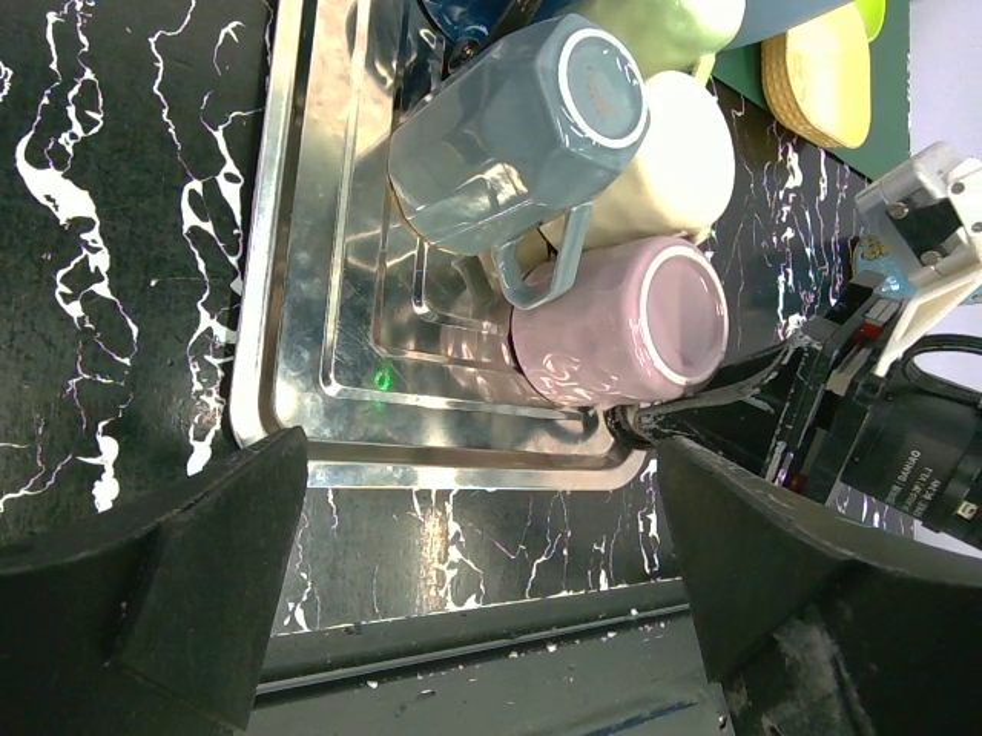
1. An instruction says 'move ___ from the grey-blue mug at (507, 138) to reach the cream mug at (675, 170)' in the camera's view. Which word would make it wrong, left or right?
Left
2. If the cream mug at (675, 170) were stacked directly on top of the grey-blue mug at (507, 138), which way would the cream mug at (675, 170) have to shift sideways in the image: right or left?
Left
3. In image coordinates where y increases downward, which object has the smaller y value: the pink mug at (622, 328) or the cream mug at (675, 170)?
The cream mug
